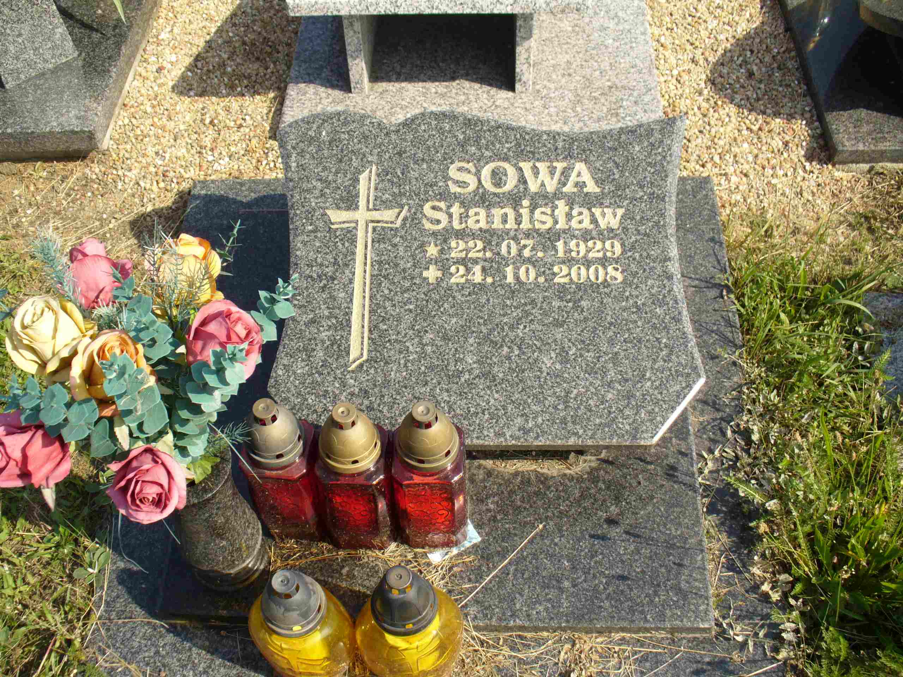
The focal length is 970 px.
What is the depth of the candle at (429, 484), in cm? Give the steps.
Opposite edges: (424, 401), (432, 548)
Physical size ≈ 18.8 cm
Size in pixels = √((432 − 424)² + (548 − 401)²) = 147 px
Depth = focal length × physical size / size in pixels = 970 × 18.8 / 147 = 124.1 cm
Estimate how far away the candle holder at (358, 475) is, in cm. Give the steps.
Opposite edges: (348, 402), (357, 549)
Physical size ≈ 18.8 cm
Size in pixels = √((357 − 348)² + (549 − 402)²) = 147 px
Depth = focal length × physical size / size in pixels = 970 × 18.8 / 147 = 124.1 cm
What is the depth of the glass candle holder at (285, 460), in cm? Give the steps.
Opposite edges: (269, 398), (281, 538)
Physical size ≈ 18.1 cm
Size in pixels = √((281 − 269)² + (538 − 398)²) = 141 px
Depth = focal length × physical size / size in pixels = 970 × 18.1 / 141 = 124.5 cm
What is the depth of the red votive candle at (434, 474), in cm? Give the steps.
Opposite edges: (425, 400), (431, 548)
Physical size ≈ 18.8 cm
Size in pixels = √((431 − 425)² + (548 − 400)²) = 148 px
Depth = focal length × physical size / size in pixels = 970 × 18.8 / 148 = 123.2 cm
